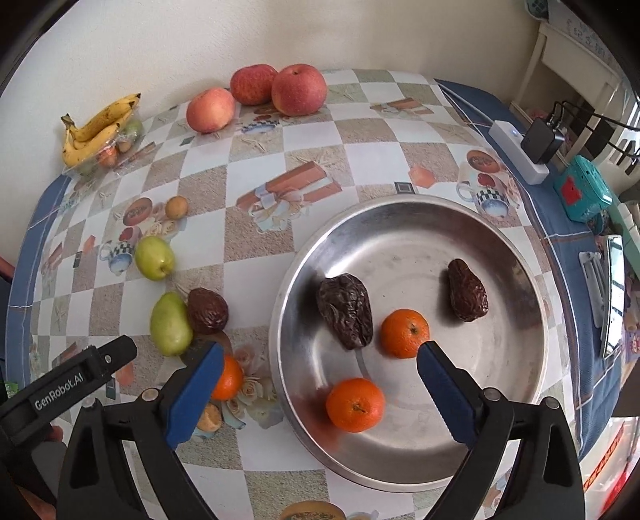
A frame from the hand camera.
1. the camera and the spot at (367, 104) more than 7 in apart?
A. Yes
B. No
A. Yes
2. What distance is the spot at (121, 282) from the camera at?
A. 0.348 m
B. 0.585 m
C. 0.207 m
C. 0.207 m
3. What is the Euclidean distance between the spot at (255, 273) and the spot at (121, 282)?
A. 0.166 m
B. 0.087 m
A. 0.166 m
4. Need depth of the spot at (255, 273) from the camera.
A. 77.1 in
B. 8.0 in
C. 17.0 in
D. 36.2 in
B. 8.0 in
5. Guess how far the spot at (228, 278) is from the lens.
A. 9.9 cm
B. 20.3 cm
B. 20.3 cm
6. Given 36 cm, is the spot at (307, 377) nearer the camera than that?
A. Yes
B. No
A. Yes
